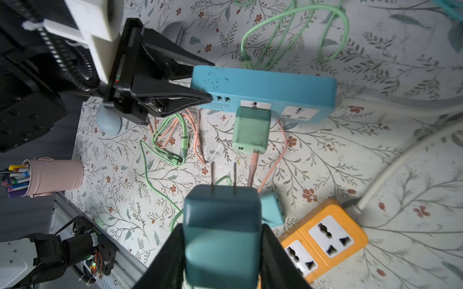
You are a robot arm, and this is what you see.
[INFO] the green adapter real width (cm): 3.7
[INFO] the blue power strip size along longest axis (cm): 14.5
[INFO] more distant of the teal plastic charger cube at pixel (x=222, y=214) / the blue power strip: blue power strip
